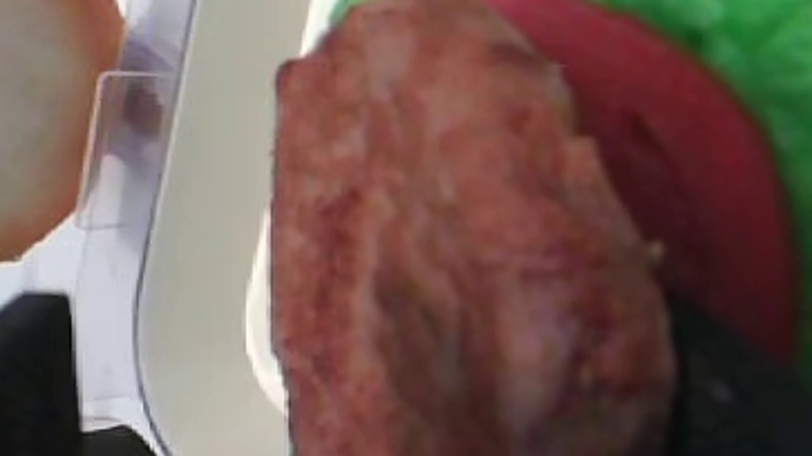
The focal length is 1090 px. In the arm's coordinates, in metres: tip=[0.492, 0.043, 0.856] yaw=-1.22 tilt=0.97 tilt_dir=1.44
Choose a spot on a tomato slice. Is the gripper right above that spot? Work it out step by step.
Tomato slice: at (703, 195)
Where the gripper would land: (346, 361)
Offset right in the picture ~ 0.025 m
Offset up in the picture ~ 0.019 m
Picture right, in the arm's axes = (cos(yaw), sin(yaw)) = (cos(-1.22), sin(-1.22)) = (0.344, -0.939)
Picture up, in the arm's axes = (-sin(yaw), cos(yaw)) = (0.939, 0.344)
Move = offset right * picture right + offset up * picture up = 0.025 * (0.344, -0.939) + 0.019 * (0.939, 0.344) = (0.026, -0.017) m
Target = tip + move = (0.492, 0.043) + (0.026, -0.017) = (0.518, 0.026) m
Distance to move = sqrt(0.026**2 + (-0.017)**2) = 0.031 m
Lined up (within 0.02 m)? 0.031 >= 0.02, so no
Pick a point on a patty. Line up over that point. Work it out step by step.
Patty: at (470, 352)
Where the gripper would land: (346, 361)
Offset right in the picture ~ 0.022 m
Offset up in the picture ~ 0.005 m
Picture right, in the arm's axes = (cos(yaw), sin(yaw)) = (cos(-1.22), sin(-1.22)) = (0.344, -0.939)
Picture up, in the arm's axes = (-sin(yaw), cos(yaw)) = (0.939, 0.344)
Move = offset right * picture right + offset up * picture up = 0.022 * (0.344, -0.939) + 0.005 * (0.939, 0.344) = (0.012, -0.019) m
Target = tip + move = (0.492, 0.043) + (0.012, -0.019) = (0.504, 0.024) m
Distance to move = sqrt(0.012**2 + (-0.019)**2) = 0.022 m
Lined up already (within 0.02 m)? 0.022 >= 0.02, so no
